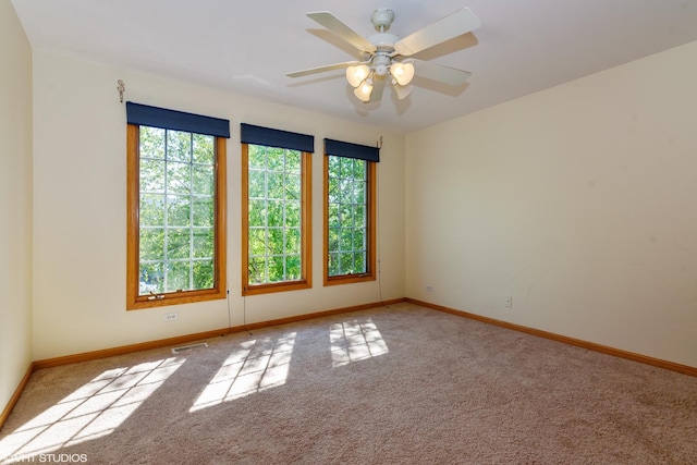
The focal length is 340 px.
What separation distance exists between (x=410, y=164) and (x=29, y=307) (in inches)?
187

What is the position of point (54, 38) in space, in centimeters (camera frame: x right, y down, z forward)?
(-236, -156, 274)

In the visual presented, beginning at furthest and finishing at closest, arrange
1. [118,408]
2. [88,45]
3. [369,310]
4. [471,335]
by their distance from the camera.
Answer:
[369,310] → [471,335] → [88,45] → [118,408]

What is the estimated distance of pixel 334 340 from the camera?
143 inches

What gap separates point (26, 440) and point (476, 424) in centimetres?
260

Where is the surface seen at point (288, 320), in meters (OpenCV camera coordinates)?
(-0.75, 1.10, 4.26)

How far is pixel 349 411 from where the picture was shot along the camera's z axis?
225 cm

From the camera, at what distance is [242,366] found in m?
2.95

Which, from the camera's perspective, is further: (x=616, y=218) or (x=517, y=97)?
(x=517, y=97)

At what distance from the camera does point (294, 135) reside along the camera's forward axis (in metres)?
4.27

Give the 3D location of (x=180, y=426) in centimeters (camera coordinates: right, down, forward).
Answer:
(-102, 117, 207)

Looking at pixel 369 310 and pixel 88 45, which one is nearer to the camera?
pixel 88 45

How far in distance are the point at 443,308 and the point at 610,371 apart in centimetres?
218

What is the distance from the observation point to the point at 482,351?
10.9 ft

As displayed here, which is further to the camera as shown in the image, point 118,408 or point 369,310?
point 369,310

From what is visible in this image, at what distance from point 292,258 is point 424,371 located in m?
2.24

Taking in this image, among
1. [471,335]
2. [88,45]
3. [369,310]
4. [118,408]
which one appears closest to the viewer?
[118,408]

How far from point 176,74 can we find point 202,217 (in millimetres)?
1448

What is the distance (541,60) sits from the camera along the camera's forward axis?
10.1 ft

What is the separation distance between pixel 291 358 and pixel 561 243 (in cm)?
300

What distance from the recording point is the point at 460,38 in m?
2.69

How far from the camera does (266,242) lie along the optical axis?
13.8 feet

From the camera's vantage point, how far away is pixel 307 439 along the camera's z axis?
195 centimetres
